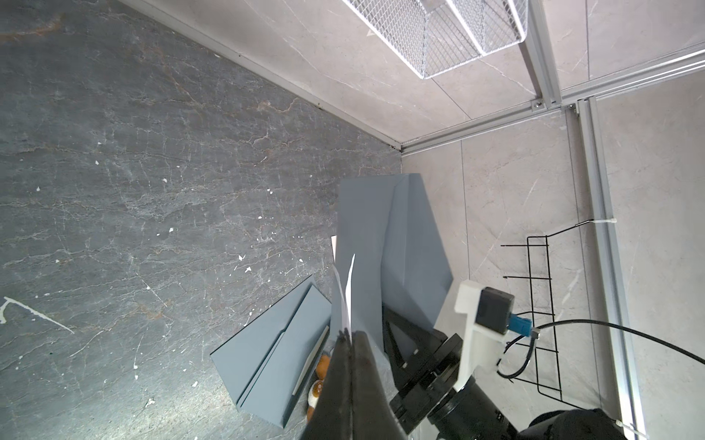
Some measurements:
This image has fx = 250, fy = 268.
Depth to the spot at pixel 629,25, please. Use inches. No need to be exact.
About 16 inches
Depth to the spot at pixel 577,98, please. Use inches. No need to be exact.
About 22 inches
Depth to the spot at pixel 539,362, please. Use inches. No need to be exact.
About 23 inches
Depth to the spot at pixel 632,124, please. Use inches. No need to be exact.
About 21 inches
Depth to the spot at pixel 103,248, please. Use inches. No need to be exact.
About 12 inches
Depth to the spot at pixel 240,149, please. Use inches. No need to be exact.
About 18 inches
